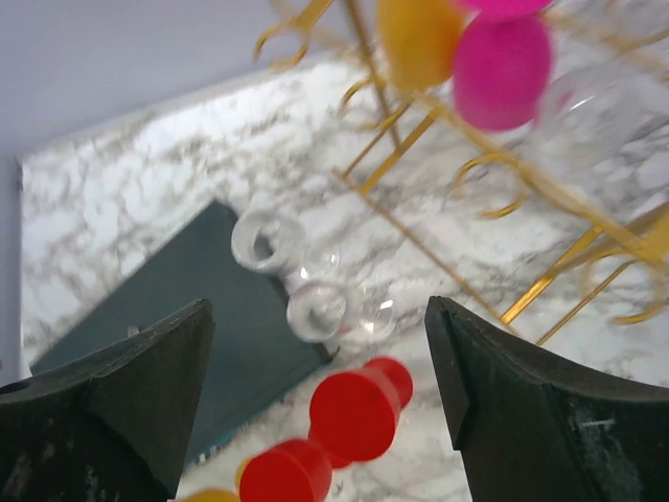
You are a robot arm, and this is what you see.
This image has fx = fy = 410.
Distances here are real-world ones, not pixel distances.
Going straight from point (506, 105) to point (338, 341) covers 0.365 metres.
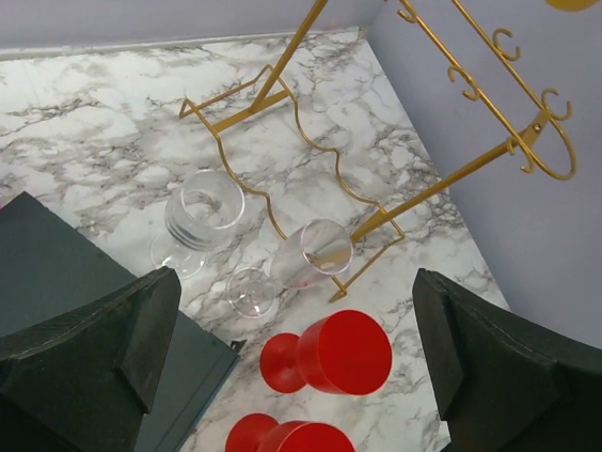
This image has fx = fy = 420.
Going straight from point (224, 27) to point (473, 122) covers 0.453 metres.
